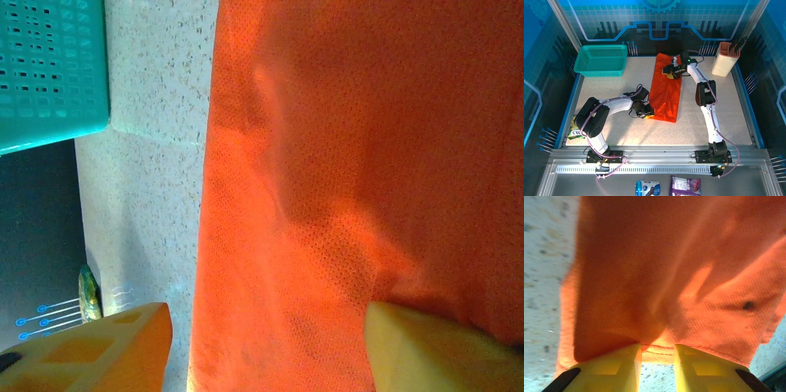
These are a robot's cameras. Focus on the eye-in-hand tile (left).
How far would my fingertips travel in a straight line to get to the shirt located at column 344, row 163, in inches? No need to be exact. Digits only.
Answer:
2
